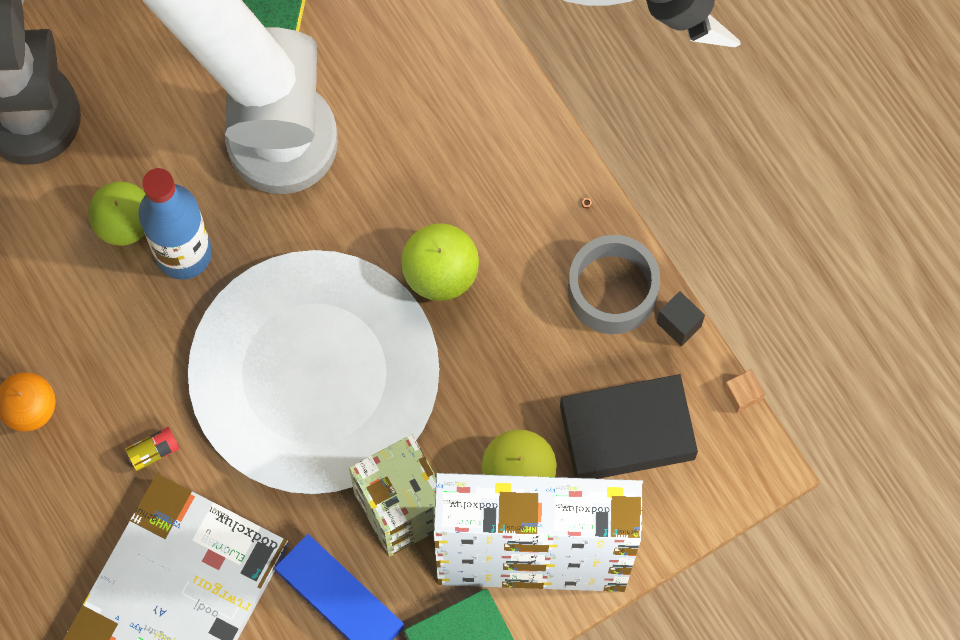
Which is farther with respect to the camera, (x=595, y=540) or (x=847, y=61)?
(x=847, y=61)

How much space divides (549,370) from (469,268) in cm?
13.7

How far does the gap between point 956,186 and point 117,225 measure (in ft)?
4.661

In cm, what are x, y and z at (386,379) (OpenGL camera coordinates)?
(-9.6, -6.1, -278.3)

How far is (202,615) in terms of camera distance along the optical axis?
270.2 centimetres

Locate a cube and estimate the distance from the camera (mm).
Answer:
(744, 391), 2753 mm

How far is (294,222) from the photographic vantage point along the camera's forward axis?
2.832m

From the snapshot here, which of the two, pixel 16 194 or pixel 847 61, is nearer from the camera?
pixel 16 194

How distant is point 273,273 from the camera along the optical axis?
2.804 metres

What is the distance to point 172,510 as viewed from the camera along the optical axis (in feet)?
8.958

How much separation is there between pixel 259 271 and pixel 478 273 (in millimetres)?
228

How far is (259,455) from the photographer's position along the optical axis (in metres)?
2.754

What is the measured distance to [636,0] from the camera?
12.520 feet

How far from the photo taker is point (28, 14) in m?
2.894

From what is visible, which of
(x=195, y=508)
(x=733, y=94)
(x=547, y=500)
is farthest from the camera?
(x=733, y=94)

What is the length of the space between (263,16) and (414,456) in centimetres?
53.4

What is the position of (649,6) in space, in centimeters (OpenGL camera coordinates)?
(15.2, 28.0, -241.2)

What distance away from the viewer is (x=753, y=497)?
2.754m
